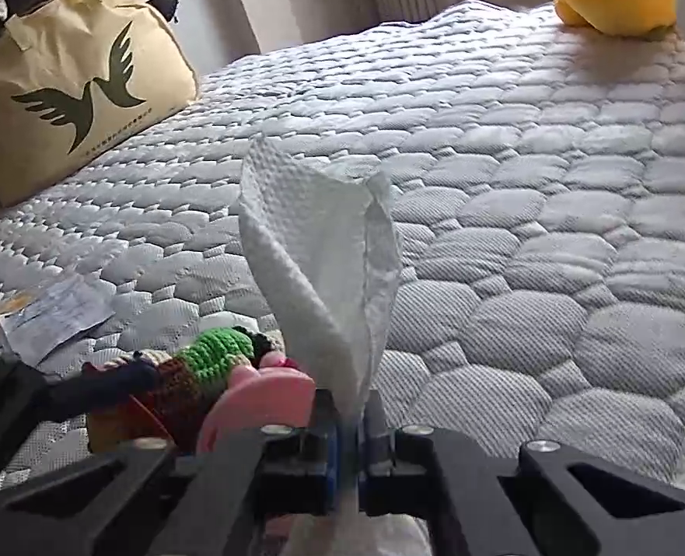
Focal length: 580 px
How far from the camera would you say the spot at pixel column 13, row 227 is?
approximately 90.2 centimeters
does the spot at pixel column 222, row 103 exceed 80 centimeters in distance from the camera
yes
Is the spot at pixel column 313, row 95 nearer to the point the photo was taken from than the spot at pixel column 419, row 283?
no
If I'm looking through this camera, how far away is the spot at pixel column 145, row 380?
approximately 24.8 centimeters
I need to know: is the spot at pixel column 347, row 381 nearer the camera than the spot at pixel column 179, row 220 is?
yes
